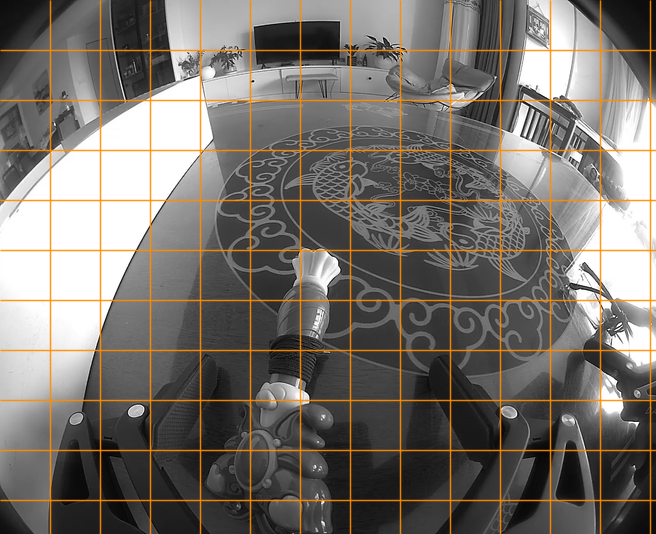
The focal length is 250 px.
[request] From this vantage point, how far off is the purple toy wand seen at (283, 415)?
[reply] 82 millimetres.
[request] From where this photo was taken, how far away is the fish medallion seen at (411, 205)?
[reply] 194 millimetres.
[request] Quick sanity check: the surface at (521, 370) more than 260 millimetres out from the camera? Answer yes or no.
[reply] No.
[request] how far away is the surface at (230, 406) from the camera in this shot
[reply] 106 millimetres.
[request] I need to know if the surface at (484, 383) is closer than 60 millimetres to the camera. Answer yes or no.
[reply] No.
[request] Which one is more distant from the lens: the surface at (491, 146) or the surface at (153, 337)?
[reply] The surface at (491, 146).
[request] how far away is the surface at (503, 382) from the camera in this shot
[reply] 108 millimetres.
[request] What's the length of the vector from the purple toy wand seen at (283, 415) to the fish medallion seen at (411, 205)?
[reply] 181 millimetres.
